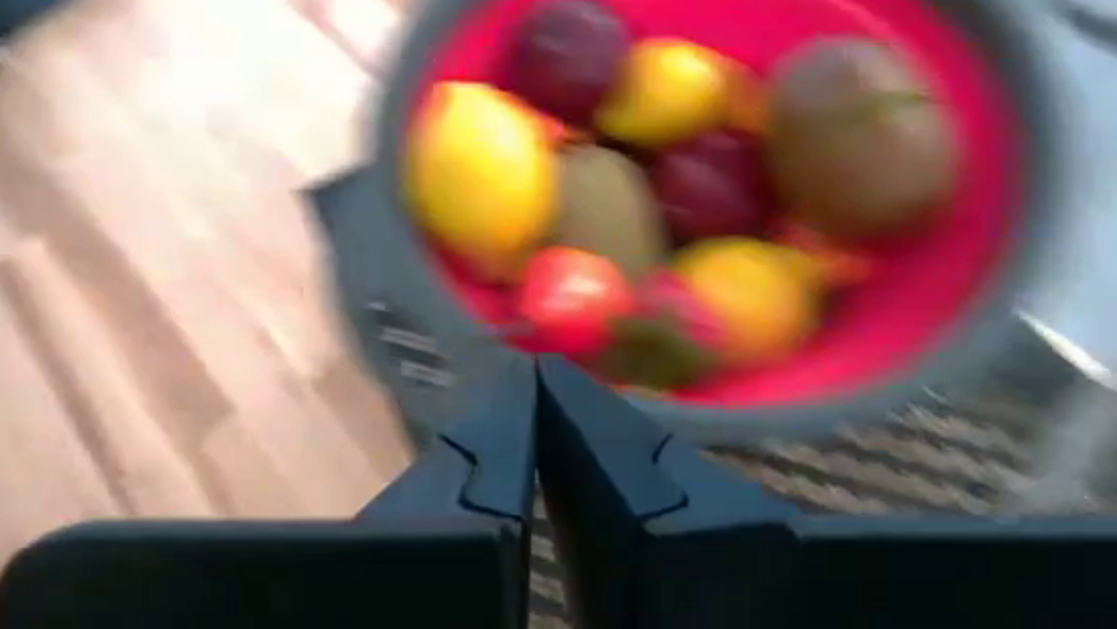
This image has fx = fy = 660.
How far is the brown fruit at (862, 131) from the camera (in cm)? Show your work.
True size: about 6.1 cm
Edges: (862, 39), (862, 239)
Size in the image = 239 - 39 = 200 px
Depth = focal length * true size / size in the image = 660 * 6.1 / 200 = 20.1 cm
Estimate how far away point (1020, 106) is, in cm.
19.6
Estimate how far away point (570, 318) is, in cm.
17.9
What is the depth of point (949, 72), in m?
0.211
